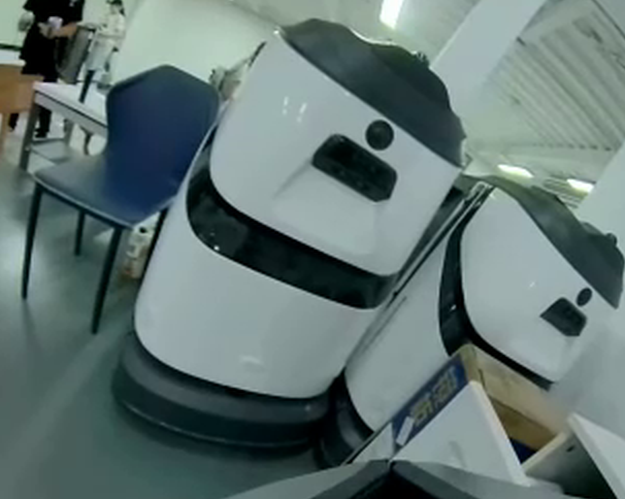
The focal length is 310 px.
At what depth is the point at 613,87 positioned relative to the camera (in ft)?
5.32

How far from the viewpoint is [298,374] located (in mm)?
750

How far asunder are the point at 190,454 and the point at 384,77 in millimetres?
970

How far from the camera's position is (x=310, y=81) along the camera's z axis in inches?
20.58

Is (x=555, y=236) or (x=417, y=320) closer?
(x=555, y=236)

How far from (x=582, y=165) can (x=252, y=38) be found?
4871 millimetres

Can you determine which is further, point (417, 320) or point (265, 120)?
point (417, 320)

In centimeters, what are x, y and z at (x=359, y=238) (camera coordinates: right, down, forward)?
(9.4, -2.4, 63.2)

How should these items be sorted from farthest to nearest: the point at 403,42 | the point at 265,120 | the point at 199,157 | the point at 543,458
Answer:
the point at 403,42 → the point at 199,157 → the point at 265,120 → the point at 543,458

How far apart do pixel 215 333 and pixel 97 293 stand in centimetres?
50.2

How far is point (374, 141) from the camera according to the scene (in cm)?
55.6

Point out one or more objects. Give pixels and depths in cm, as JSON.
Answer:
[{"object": "blue chair", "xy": [133, 155], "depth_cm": 103.5}]

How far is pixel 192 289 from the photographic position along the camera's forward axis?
2.095 ft

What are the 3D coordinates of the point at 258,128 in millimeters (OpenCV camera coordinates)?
(-98, -214, 560)

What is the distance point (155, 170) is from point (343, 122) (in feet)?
2.52

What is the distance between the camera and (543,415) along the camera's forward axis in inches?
16.35

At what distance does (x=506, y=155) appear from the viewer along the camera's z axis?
4287mm

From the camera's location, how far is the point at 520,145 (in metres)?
3.88
